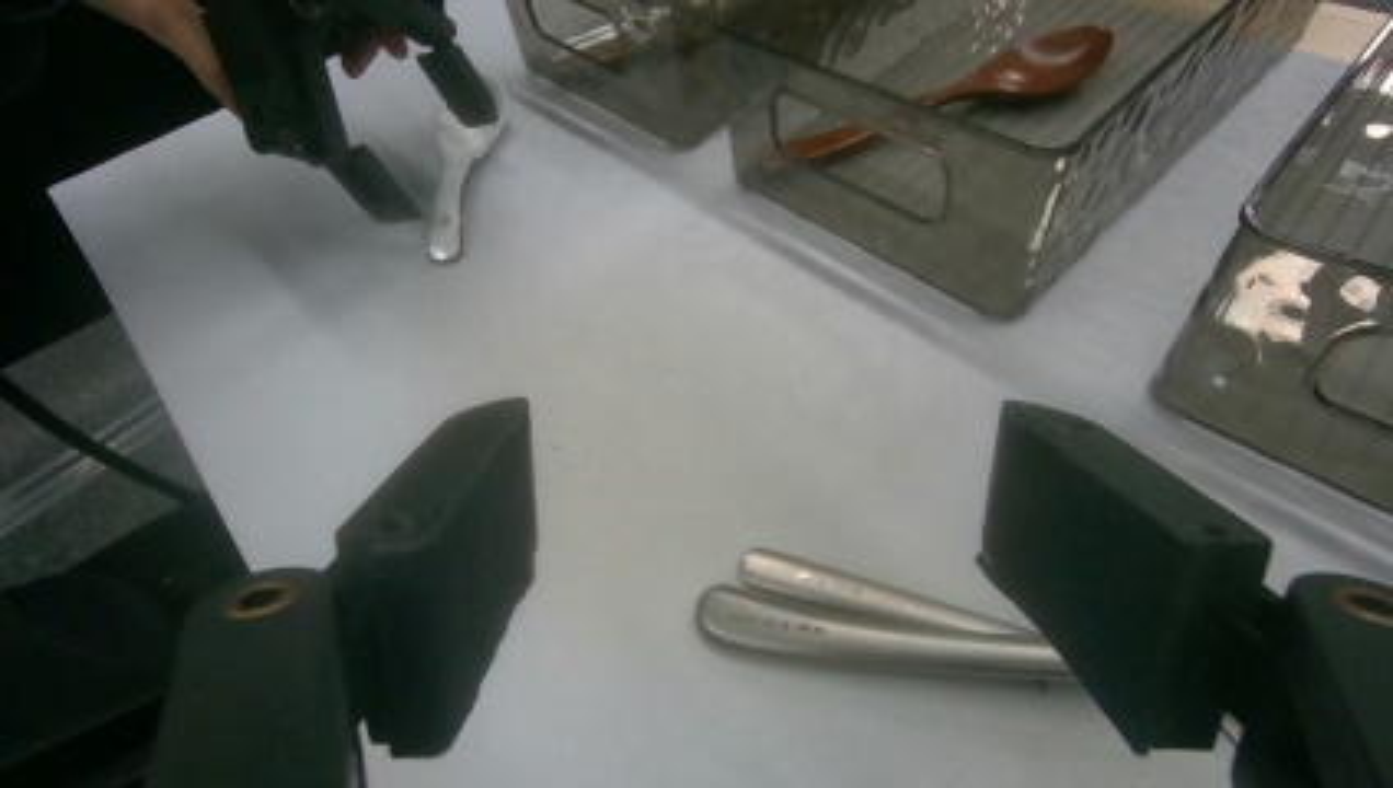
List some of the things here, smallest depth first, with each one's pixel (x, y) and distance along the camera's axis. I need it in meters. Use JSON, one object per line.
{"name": "transparent gray plastic bin", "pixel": [1286, 352], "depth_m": 0.197}
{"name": "silver metal utensil", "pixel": [734, 615], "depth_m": 0.214}
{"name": "silver metal utensil", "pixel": [790, 576], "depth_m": 0.222}
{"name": "transparent gray plastic bin", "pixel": [983, 205], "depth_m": 0.241}
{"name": "transparent gray plastic bin", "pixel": [655, 67], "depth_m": 0.335}
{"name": "brown wooden spoon", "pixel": [1049, 64], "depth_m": 0.338}

